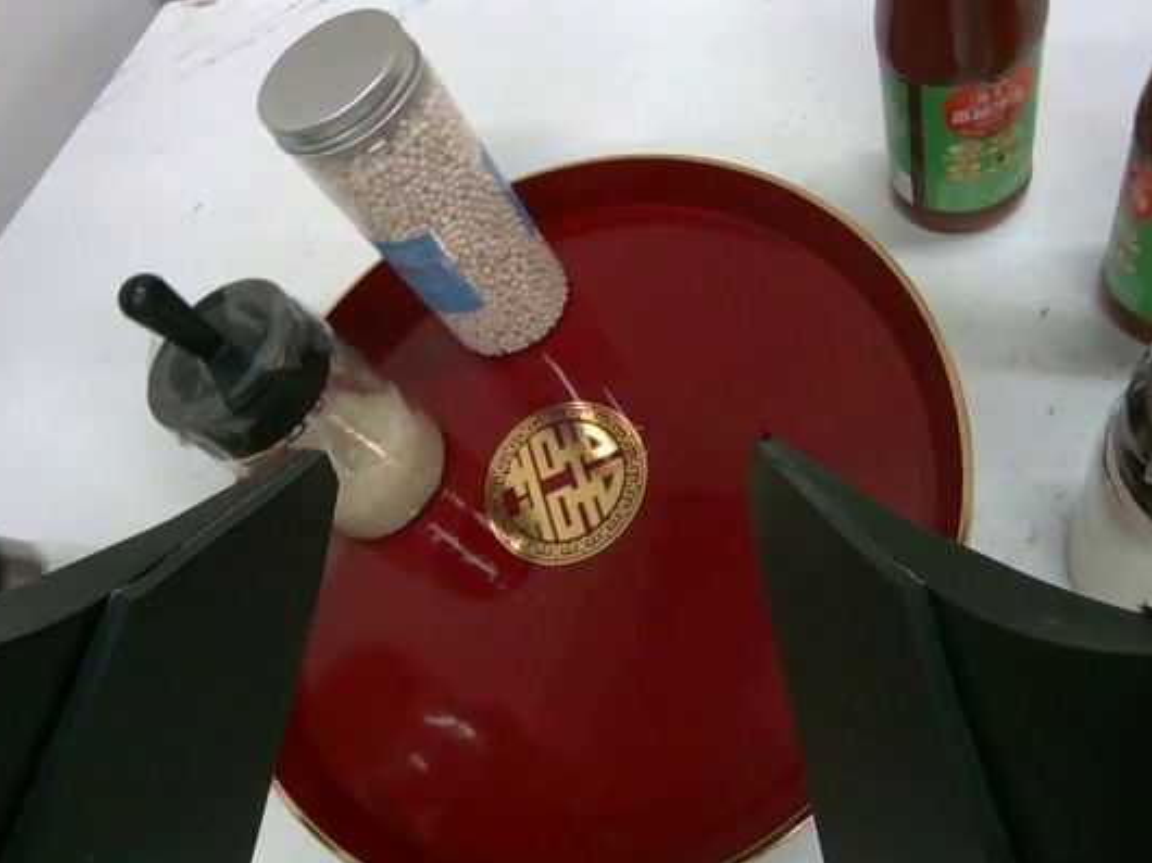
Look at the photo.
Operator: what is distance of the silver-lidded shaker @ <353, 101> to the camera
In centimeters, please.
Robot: 27.1
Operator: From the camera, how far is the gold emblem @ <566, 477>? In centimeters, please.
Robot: 34.6
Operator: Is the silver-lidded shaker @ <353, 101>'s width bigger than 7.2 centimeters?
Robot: No.
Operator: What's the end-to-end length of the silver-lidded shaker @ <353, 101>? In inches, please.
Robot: 6.1
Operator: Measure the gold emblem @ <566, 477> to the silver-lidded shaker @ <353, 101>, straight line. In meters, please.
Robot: 0.164
